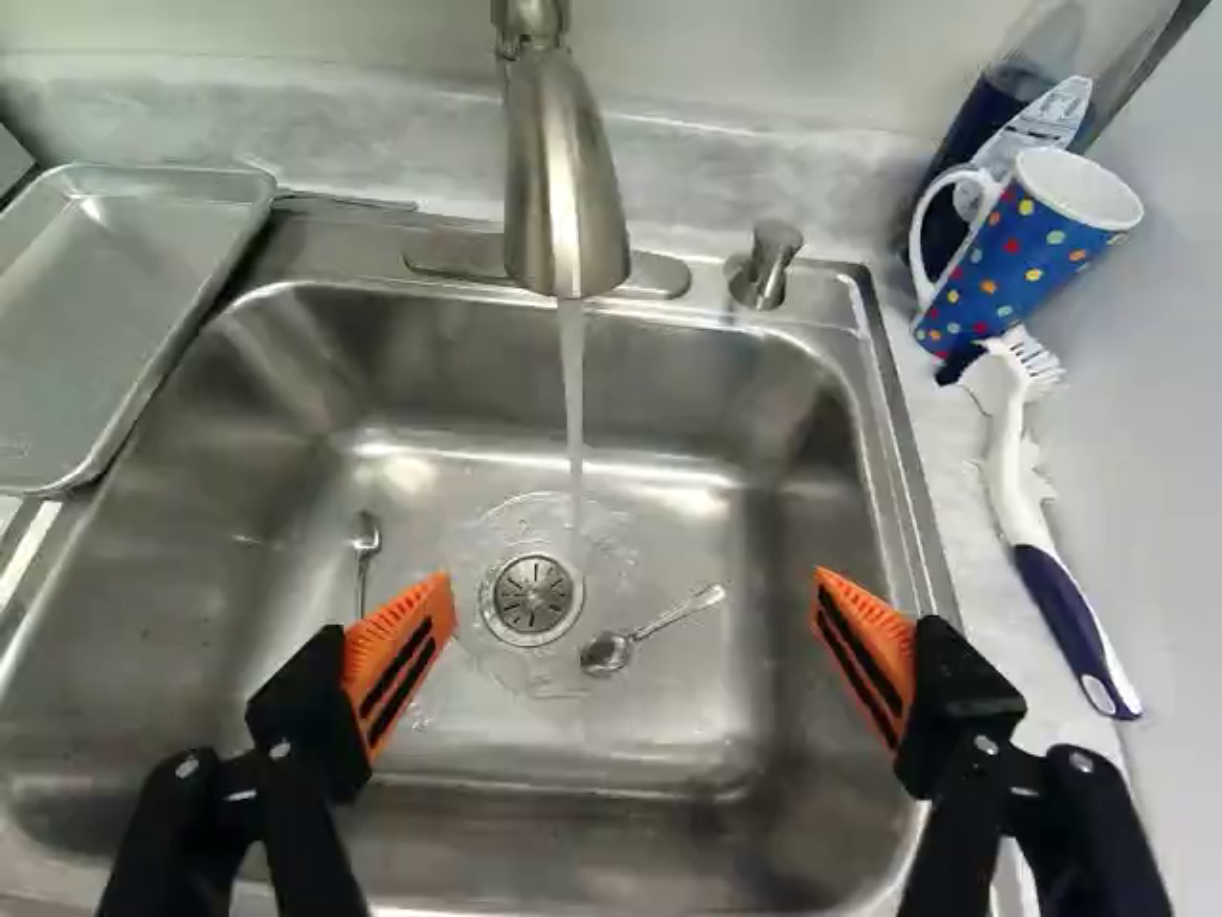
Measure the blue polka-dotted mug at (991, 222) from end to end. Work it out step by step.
Actual span ≈ 11.6 cm
Endpoints: (950, 170), (1049, 294)
Span in the image = √((1049 - 950)² + (294 - 170)²) = 159 px
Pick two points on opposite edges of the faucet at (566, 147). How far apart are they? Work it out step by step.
Actual span ≈ 4.0 cm
Endpoints: (509, 150), (608, 145)
Span in the image = √((608 - 509)² + (150 - 145)²) = 99 px
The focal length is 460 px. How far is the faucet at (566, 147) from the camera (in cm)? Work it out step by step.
Distance from the camera = focal length × actual span / span in the image = 460 × 4.0 / 99 = 18.6 cm
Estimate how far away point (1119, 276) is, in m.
0.31
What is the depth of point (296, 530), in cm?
47.3
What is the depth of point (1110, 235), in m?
0.29
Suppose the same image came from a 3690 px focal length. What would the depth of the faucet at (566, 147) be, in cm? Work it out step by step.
Distance from the camera = focal length × actual span / span in the image = 3690 × 4.0 / 99 = 149.1 cm
